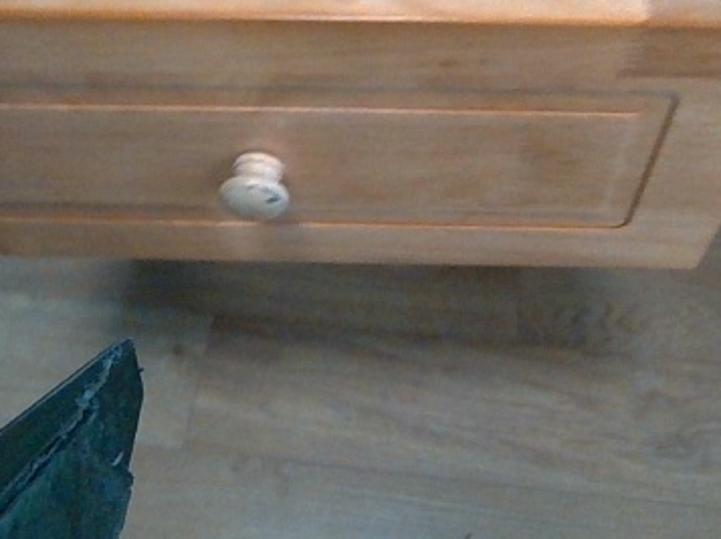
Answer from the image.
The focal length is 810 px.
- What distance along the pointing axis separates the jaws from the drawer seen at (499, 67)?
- about 16.9 cm
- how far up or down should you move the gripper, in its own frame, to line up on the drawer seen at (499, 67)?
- 3.0 cm down
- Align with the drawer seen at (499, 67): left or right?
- right
